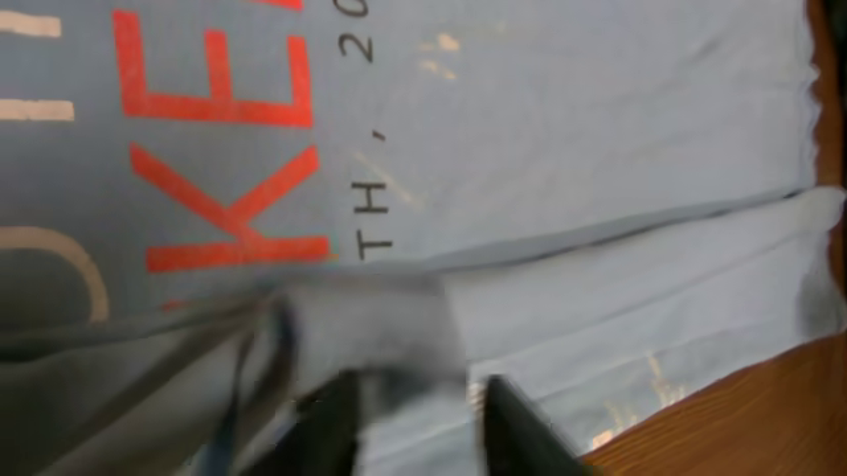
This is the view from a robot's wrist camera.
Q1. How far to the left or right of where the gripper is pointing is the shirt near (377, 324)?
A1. 1.7 centimetres to the left.

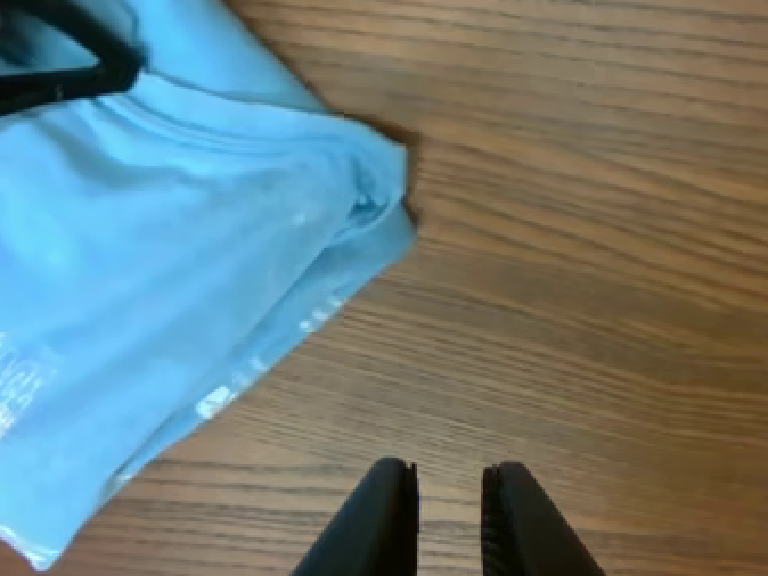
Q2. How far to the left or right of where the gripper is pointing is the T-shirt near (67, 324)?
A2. 15.5 centimetres to the left.

